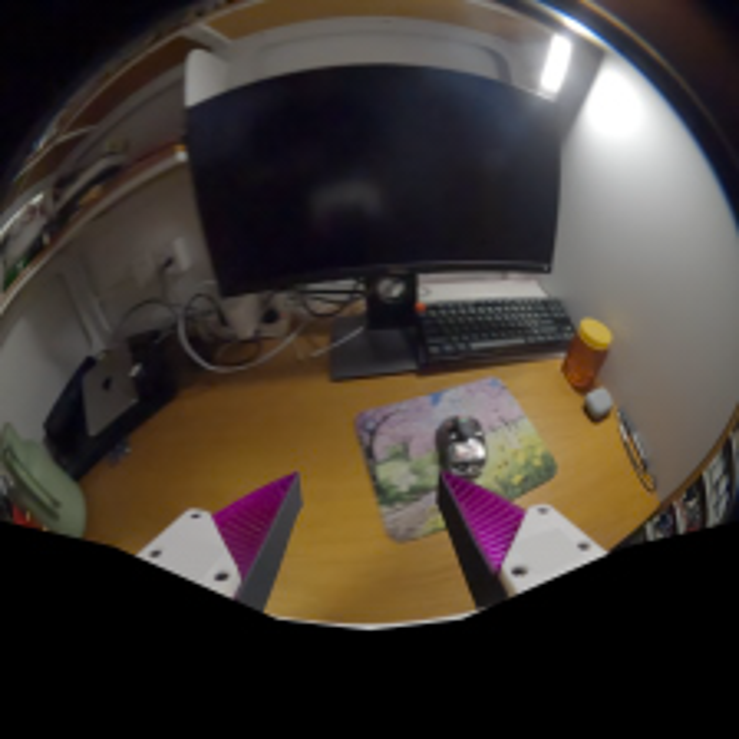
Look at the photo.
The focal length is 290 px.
### Tell me how far into the scene point (585, 532) sits, measured from the camera. A rough figure will do. Tell me briefly.
Approximately 26 cm.

### Give an estimate of the distance between point (338, 532) and point (427, 605). A rough figure will do. Tell me briefly.
Best guess: 15 cm.

### What's the depth of point (338, 532) in this frame? A rough figure will do. Answer in a sentence.
Point (338, 532) sits about 32 cm away.

### From where this photo was taken, how far away is point (410, 602)? A rough figure will do. Answer in a sentence.
It's about 25 cm away.

### Say the depth of point (354, 473). A rough figure will do. Tell me briefly.
38 cm.

### What's the as-the-crow-flies distance from point (410, 602) to point (440, 463)? A rough figure will do. Tell me briefly.
20 cm

